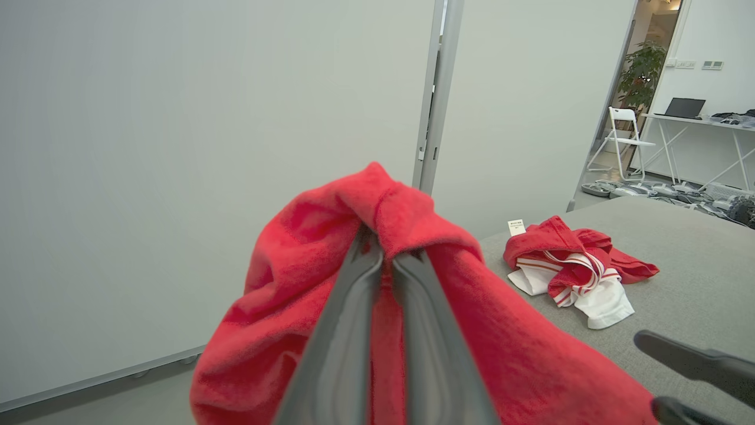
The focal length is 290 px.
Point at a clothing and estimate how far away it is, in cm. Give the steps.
Location: (570, 263)
Endpoints: (556, 304), (596, 231)
Apparent size = sqrt((596 - 556)^2 + (304 - 231)^2) = 83 px
True size ≈ 13.9 cm
Distance = focal length * true size / apparent size = 290 * 13.9 / 83 = 48.6 cm
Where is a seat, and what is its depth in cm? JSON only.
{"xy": [620, 114], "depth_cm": 317.5}
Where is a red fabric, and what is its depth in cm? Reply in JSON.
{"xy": [549, 236], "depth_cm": 47.8}
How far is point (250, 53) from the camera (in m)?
0.490
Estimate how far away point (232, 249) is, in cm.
63.0
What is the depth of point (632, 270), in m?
0.482
